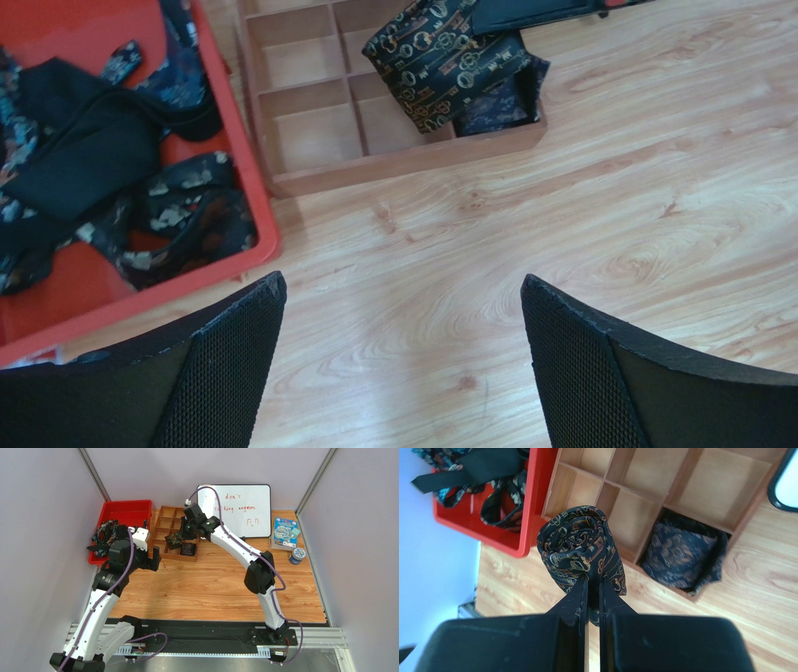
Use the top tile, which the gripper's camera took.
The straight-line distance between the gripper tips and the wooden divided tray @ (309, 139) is 12.0 in.
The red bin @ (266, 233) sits 7.9 in from the gripper's fingertips.
